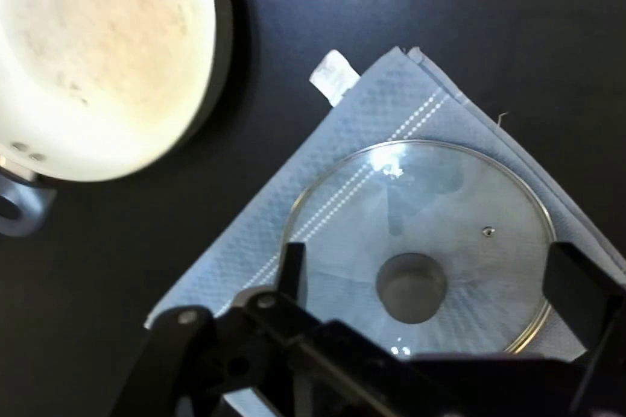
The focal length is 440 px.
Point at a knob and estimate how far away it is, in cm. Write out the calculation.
Position in the image: (411, 288)
Edges: (376, 288), (447, 288)
Apparent size = 447 - 376 = 71 px
Physical size ≈ 6.8 cm
Depth = focal length × physical size / apparent size = 440 × 6.8 / 71 = 42.1 cm
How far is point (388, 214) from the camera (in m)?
0.42
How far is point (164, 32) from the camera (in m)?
0.39
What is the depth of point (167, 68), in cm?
39.7
